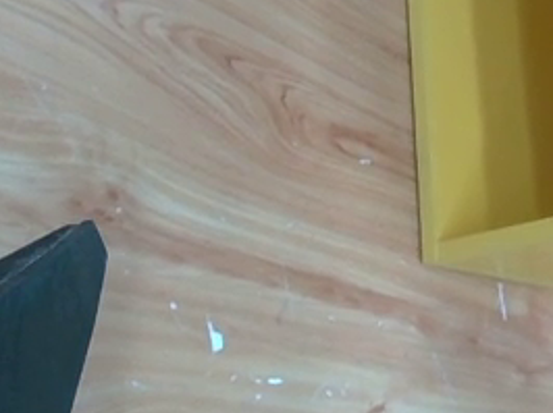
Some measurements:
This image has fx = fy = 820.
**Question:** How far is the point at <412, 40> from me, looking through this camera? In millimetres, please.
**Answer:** 557

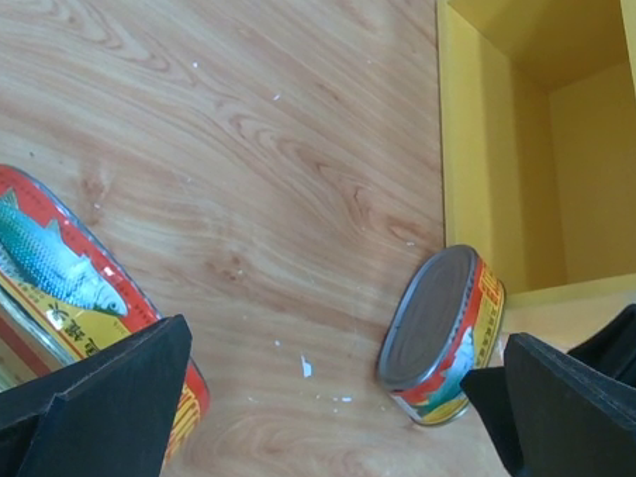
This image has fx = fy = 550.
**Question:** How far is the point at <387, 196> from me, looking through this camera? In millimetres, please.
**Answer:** 463

